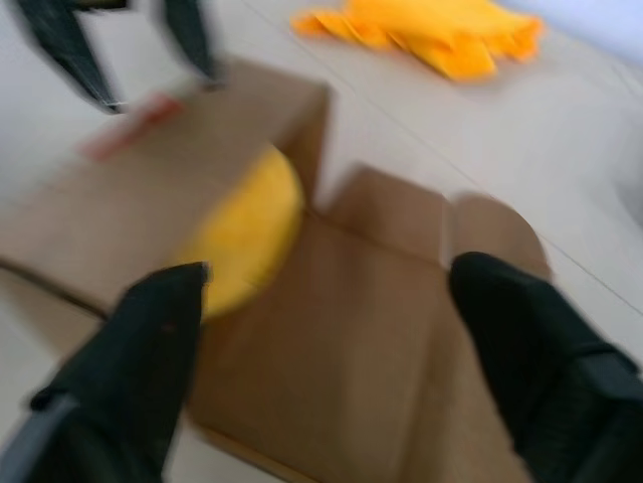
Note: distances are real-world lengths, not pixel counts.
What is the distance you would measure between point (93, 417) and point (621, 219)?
403 mm

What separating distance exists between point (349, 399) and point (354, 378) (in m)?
0.01

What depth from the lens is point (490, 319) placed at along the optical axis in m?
0.08

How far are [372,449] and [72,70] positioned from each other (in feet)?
0.65

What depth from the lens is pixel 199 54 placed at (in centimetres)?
15.8

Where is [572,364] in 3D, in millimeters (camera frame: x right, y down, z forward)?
(39, 19, 60)

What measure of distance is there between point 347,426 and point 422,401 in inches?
1.58

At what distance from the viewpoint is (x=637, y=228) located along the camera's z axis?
0.33 m

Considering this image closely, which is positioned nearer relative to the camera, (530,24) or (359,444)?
(359,444)

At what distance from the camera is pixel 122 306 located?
73 mm

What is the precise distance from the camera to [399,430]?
18.6cm

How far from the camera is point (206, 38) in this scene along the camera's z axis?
0.15 meters

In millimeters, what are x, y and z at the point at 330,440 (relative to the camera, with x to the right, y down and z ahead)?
(6, 92, 181)

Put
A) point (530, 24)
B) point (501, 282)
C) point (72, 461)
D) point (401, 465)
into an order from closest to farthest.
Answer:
point (72, 461) → point (501, 282) → point (401, 465) → point (530, 24)

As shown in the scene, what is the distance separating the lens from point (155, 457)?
0.225 ft

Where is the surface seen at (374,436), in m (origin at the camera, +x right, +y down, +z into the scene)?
(0.027, 0.092, 0.184)

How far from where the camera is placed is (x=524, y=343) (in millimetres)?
70

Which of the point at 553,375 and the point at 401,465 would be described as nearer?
the point at 553,375

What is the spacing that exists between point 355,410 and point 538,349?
139 millimetres

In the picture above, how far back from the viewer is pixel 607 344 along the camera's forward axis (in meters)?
0.06

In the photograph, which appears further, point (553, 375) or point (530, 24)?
point (530, 24)

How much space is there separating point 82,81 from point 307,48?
364 millimetres

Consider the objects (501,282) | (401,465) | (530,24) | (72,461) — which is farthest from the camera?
(530,24)
